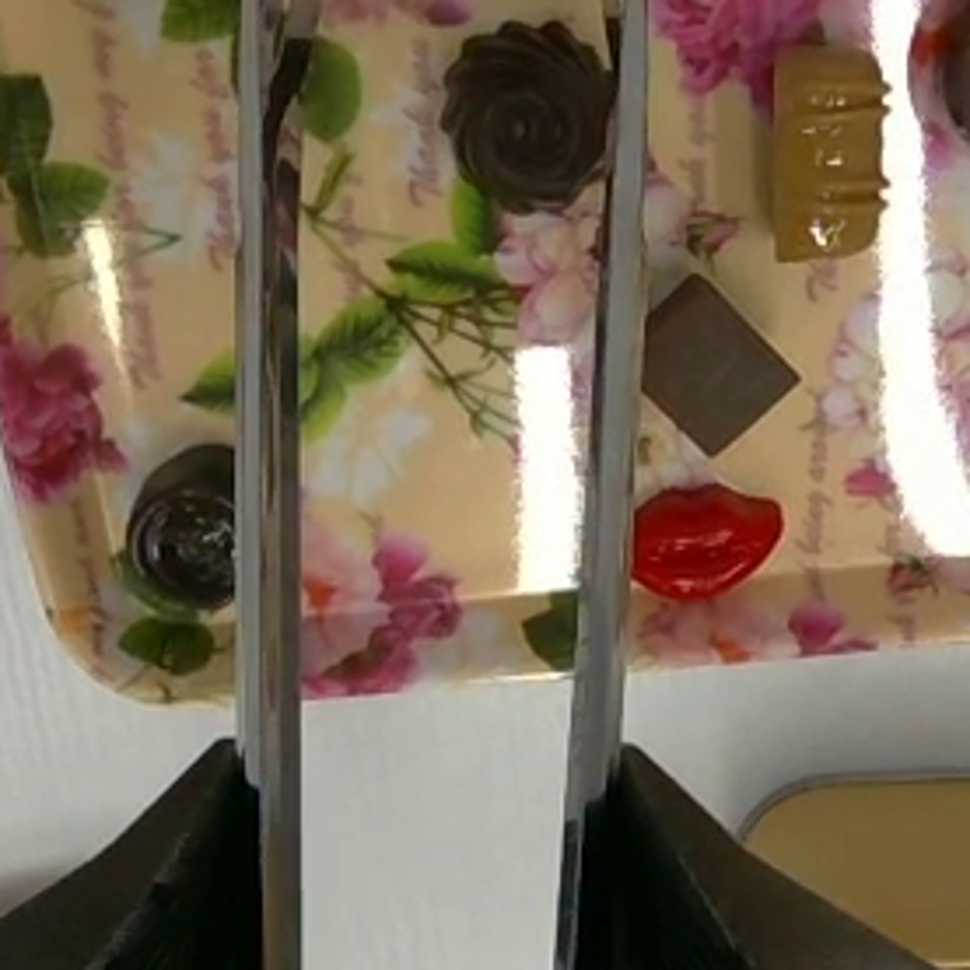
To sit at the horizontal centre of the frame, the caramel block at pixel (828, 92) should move left.
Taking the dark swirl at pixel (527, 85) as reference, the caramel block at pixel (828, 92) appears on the right side in the photo.
